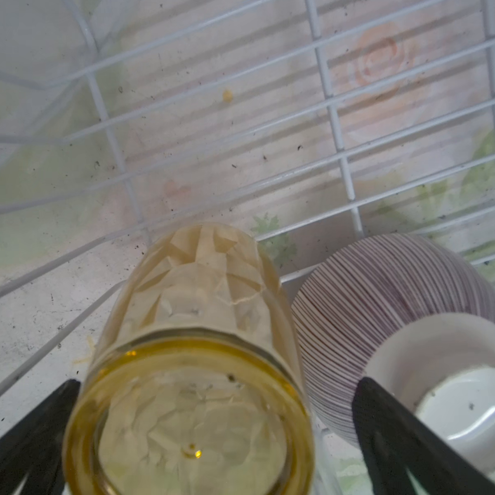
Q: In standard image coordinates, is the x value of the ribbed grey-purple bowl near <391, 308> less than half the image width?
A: no
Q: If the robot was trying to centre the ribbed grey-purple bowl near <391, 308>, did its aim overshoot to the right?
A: no
